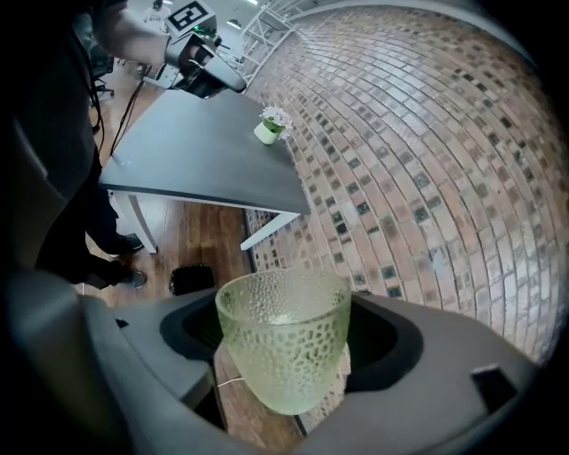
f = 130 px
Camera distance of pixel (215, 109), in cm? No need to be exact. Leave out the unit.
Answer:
55
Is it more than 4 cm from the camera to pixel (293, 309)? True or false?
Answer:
true
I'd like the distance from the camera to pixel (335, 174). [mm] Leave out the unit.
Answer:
589
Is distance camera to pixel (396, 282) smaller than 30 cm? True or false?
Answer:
false
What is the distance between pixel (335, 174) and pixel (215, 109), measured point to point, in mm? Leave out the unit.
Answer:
729
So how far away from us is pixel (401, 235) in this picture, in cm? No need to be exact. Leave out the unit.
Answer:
38
